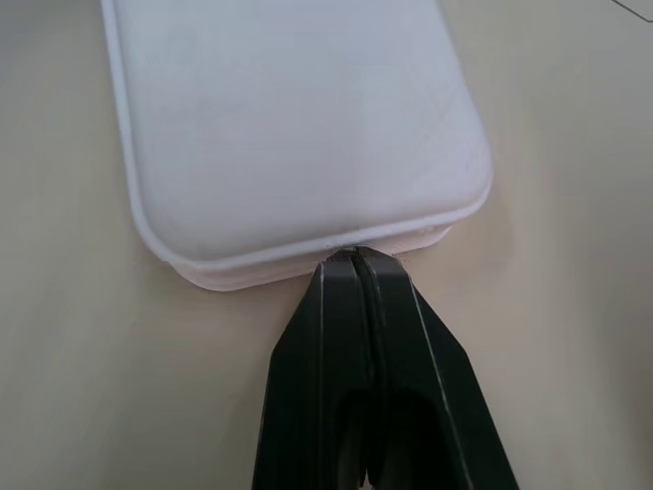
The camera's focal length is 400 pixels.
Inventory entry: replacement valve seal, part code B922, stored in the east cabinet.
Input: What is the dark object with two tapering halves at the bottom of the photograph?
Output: It is a gripper with its two jaws close together.
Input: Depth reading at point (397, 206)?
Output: The z-distance from the camera to point (397, 206) is 8.9 cm.
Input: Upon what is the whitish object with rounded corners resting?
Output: A pale, flat surface
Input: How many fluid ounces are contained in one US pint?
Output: 16 US fluid ounces
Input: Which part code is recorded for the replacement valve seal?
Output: The recorded part code is B922.
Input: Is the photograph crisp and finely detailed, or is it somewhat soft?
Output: The photograph is somewhat soft, with little fine detail.
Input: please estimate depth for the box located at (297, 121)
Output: Measured from the camera, the box located at (297, 121) is 9.3 cm away.
